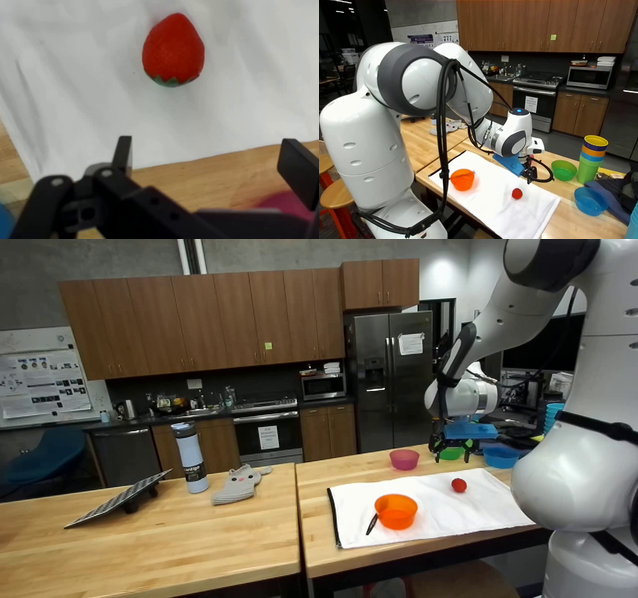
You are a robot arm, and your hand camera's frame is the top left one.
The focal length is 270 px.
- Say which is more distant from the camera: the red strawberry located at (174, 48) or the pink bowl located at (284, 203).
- the pink bowl
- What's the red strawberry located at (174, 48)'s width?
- roughly 4.5 cm
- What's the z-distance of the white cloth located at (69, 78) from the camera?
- roughly 22.3 cm
